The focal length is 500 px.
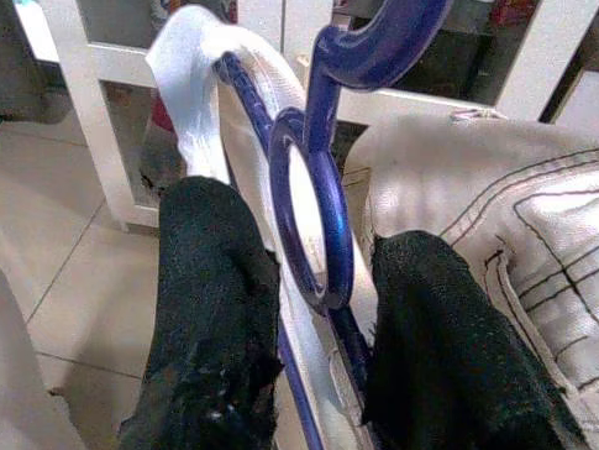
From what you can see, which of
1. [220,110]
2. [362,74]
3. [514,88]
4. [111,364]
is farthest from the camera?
[111,364]

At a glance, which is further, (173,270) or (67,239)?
(67,239)

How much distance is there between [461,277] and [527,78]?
0.690m

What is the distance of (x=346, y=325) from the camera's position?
111 mm

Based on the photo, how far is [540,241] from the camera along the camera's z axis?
16.9 centimetres

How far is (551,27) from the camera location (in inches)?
24.24

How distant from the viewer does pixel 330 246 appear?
3.65 inches

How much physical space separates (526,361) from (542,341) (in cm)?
10.9

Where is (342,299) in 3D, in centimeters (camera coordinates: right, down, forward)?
(0.9, 1.5, 10.2)

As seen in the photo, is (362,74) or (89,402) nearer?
(362,74)

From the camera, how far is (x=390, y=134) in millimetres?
250

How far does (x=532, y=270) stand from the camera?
0.170 metres

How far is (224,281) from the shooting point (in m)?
0.068

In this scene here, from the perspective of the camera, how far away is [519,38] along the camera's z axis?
659 millimetres

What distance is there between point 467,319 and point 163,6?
0.940 meters

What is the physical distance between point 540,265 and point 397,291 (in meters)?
0.110

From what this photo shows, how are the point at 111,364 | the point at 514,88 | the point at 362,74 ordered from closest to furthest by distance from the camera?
1. the point at 362,74
2. the point at 514,88
3. the point at 111,364

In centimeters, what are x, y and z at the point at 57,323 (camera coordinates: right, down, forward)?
(-48.7, 19.7, 100.4)

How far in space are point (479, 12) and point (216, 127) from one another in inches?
25.53

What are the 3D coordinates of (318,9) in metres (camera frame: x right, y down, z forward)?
(0.024, -0.282, 0.642)

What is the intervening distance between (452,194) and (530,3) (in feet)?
1.832

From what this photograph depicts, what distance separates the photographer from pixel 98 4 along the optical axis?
0.757 m

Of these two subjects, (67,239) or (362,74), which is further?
(67,239)
